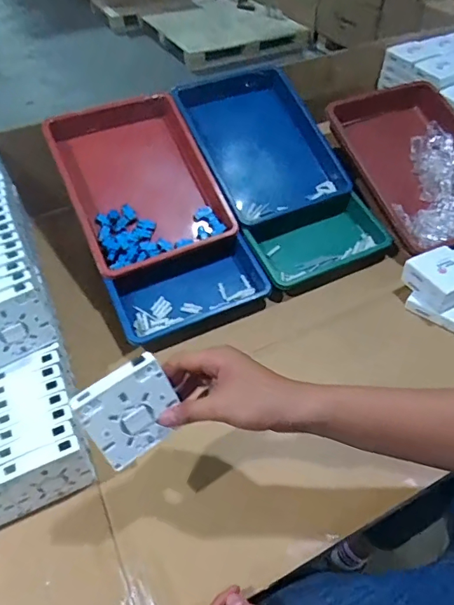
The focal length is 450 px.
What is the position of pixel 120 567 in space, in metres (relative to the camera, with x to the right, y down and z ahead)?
(-0.115, 0.287, 0.484)

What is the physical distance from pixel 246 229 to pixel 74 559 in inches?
20.84

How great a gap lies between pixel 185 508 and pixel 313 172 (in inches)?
24.39

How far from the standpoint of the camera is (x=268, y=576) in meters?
0.476

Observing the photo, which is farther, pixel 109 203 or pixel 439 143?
pixel 439 143

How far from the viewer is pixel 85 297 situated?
73.8cm

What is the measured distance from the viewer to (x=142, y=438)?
0.439m

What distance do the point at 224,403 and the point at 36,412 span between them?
0.805 ft

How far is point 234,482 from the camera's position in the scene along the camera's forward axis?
544 mm

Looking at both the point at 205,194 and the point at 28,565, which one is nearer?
the point at 28,565

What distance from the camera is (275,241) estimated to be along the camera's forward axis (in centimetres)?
79.7

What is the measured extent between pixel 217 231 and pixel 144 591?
530 mm

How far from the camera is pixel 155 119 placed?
0.775m

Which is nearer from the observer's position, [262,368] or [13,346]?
[262,368]

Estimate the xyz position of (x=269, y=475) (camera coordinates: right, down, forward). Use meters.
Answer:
(0.052, 0.211, 0.547)

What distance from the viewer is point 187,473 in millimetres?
549

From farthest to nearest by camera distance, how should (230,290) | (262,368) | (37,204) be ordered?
(37,204), (230,290), (262,368)

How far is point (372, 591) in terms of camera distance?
457mm

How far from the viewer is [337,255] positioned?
80.2 cm

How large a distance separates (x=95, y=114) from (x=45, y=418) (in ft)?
1.695

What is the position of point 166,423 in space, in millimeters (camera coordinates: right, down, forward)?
(-59, 118, 437)

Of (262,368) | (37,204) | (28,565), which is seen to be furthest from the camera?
(37,204)

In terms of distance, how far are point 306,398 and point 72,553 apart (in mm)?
320
